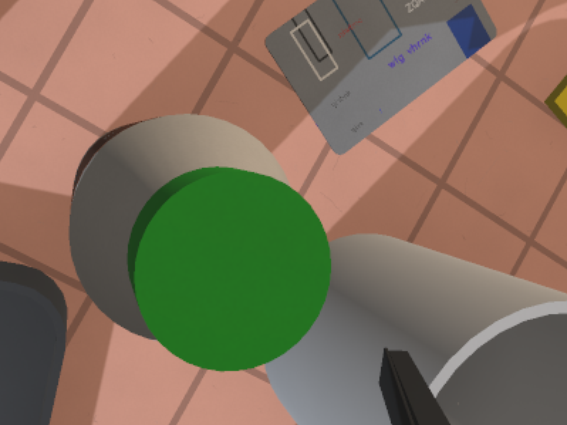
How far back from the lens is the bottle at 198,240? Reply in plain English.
About 85 mm from the camera.

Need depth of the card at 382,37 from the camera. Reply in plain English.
Looks like 234 mm.

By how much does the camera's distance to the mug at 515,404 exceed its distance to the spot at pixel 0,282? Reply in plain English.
My estimate is 46 mm.

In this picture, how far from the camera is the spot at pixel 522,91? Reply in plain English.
258 mm from the camera.

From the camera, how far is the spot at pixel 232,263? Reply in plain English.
87 mm, roughly.

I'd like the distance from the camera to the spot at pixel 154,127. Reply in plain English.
I'd say 117 mm.

